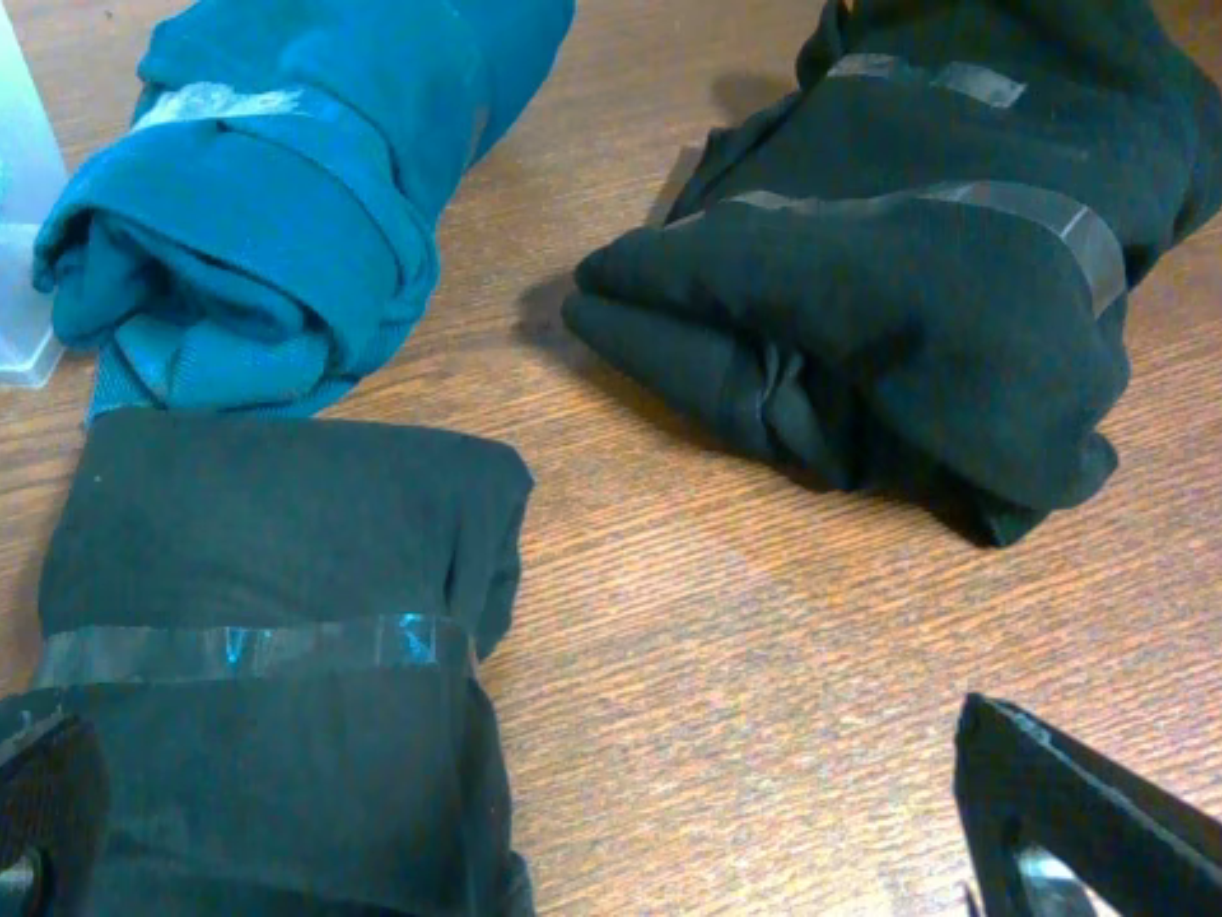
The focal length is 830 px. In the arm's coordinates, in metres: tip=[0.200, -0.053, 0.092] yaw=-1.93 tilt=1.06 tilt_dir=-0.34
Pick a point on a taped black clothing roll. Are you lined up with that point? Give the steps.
Taped black clothing roll: at (866, 306)
Spot straight below the gripper: (505, 879)
Offset right in the picture ≈ 0.092 m
Offset up in the picture ≈ 0.127 m
Picture right, in the arm's axes = (cos(yaw), sin(yaw)) = (cos(-1.93), sin(-1.93)) = (-0.352, -0.936)
Picture up, in the arm's axes = (-sin(yaw), cos(yaw)) = (0.936, -0.352)
Move = offset right × picture right + offset up × picture up = 0.092 × (-0.352, -0.936) + 0.127 × (0.936, -0.352) = (0.086, -0.131) m
New position = tip + move = (0.200, -0.053) + (0.086, -0.131) = (0.286, -0.184) m
Length of the move = √(0.086² + (-0.131)²) = 0.157 m
Lined up (within 0.02 m)? 0.157 ≥ 0.02, so no
